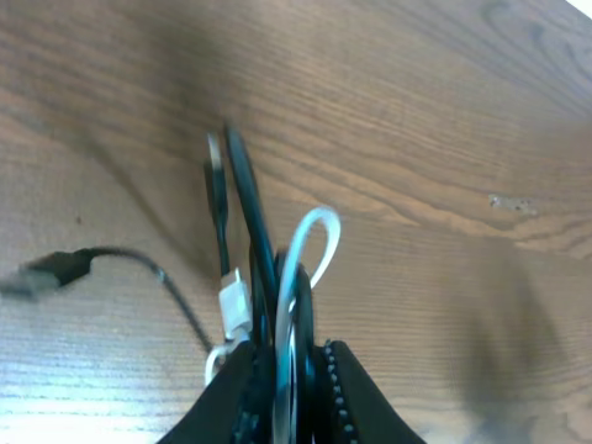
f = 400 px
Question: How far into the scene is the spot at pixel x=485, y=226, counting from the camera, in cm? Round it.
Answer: 41 cm

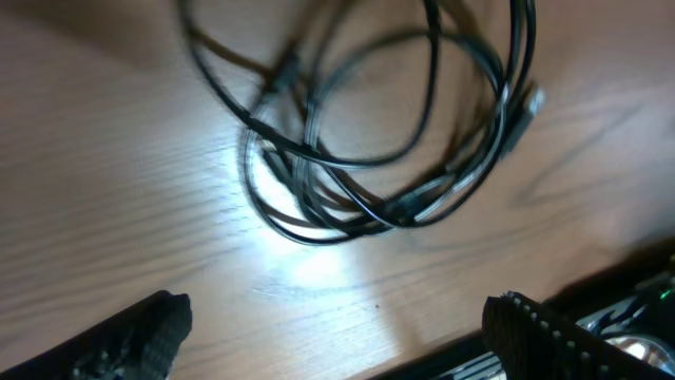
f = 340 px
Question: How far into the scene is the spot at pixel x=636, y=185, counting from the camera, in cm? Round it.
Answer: 29 cm

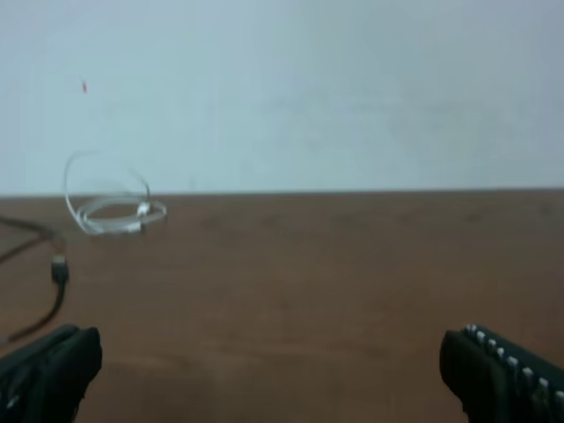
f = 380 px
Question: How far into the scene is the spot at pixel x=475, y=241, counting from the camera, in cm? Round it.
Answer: 52 cm

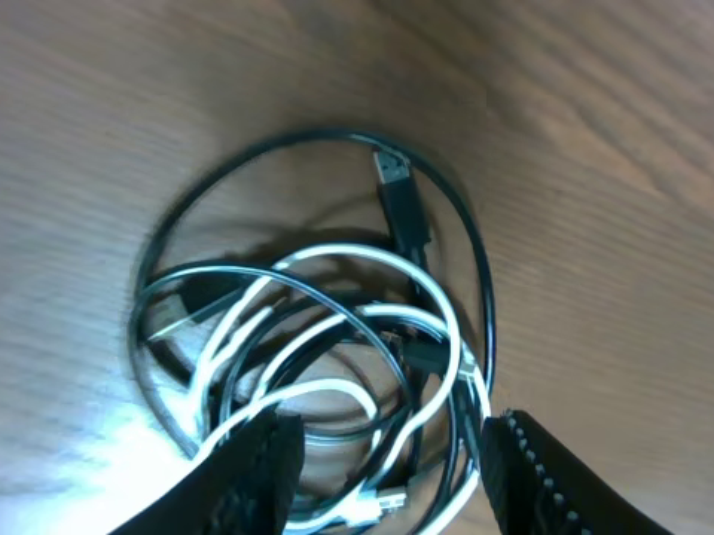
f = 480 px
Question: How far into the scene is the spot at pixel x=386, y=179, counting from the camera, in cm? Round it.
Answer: 18 cm

